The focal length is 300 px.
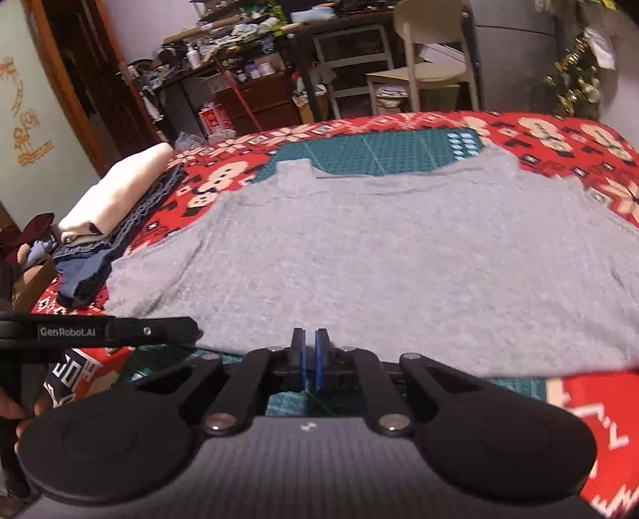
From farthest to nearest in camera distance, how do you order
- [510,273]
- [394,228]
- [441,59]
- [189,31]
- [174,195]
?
[189,31] → [441,59] → [174,195] → [394,228] → [510,273]

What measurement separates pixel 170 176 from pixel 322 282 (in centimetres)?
38.7

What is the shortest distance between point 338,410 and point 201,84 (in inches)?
100.48

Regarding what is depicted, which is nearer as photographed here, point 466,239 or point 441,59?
point 466,239

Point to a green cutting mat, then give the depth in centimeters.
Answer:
(383, 154), 34.0 centimeters

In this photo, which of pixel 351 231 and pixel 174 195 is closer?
pixel 351 231

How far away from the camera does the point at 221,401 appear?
0.205ft

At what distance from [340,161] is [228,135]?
1757 mm

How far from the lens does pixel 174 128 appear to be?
2103 millimetres

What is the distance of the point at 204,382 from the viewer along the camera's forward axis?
0.073 meters

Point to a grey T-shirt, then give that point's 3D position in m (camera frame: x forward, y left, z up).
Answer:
[380, 248], at (0.213, -0.053, 0.011)

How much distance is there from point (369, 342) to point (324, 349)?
0.071 m

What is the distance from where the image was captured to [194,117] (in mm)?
2161

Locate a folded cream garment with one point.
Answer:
[116, 196]

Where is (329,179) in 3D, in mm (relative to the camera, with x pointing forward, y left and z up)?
(301, -23, 88)

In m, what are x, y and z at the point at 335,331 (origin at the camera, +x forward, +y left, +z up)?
(0.179, -0.017, -0.042)

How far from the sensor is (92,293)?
0.972 feet

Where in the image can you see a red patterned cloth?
(559, 140)

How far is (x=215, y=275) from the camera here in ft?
0.815

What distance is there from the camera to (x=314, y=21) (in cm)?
114.7

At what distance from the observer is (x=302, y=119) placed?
5.593 feet
